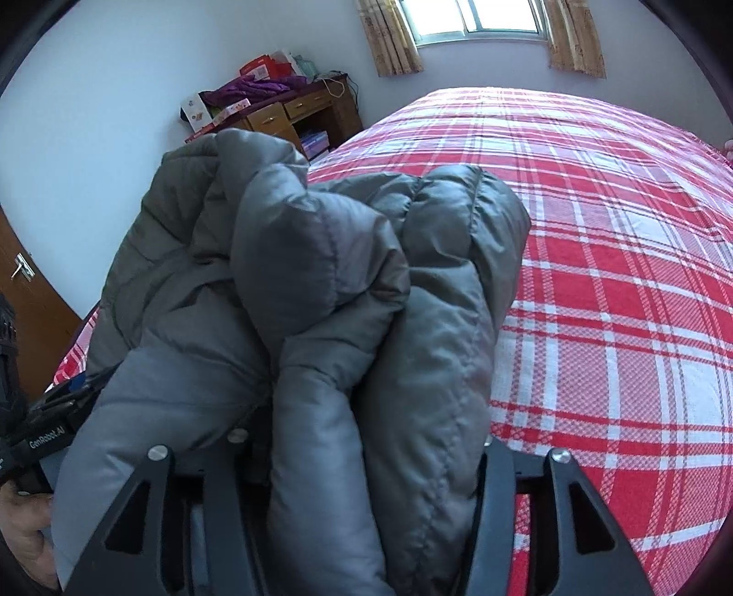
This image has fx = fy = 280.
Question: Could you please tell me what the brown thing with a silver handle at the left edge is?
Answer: It is a door.

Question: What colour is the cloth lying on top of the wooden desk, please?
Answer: Purple

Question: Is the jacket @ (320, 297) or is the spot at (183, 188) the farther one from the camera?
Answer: spot at (183, 188)

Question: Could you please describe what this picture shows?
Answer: A gripper holds a puffy grey padded garment in front of a bed with a red and white plaid cover, with a cluttered wooden desk, a window and a door in the room behind.

